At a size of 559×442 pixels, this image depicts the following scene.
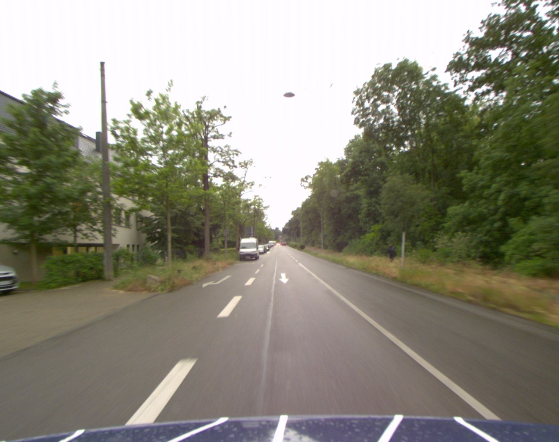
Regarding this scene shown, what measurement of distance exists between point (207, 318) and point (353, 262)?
18329mm

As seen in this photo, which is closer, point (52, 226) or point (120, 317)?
point (120, 317)

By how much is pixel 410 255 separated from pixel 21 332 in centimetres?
2772

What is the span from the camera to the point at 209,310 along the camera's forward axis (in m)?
8.94

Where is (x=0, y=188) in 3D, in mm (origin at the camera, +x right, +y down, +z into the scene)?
(-10698, -1204, 13362)

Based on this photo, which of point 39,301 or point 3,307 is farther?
point 39,301

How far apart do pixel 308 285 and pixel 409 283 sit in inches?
157

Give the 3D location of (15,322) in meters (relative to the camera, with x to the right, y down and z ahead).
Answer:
(-6.30, 2.45, 8.07)

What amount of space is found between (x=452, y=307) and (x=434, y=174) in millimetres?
27112

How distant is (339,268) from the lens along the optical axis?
77.6 ft

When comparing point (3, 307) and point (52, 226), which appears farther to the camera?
point (52, 226)

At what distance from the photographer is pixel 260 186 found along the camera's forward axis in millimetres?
45486

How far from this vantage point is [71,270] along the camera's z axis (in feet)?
47.8

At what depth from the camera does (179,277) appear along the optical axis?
14.0 metres

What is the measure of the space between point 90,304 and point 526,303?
38.9 feet

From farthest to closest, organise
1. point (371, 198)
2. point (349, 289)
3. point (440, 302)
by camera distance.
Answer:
point (371, 198) > point (349, 289) > point (440, 302)

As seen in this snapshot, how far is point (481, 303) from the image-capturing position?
859 centimetres

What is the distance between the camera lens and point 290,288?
12.9 m

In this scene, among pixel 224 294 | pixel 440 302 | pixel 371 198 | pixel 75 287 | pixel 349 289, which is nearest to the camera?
pixel 440 302

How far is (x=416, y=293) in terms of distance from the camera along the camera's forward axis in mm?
12259

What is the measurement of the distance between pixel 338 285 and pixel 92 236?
567 inches

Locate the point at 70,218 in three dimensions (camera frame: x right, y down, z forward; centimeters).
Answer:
(-904, -6, 1495)

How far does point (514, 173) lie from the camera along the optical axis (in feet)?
65.7
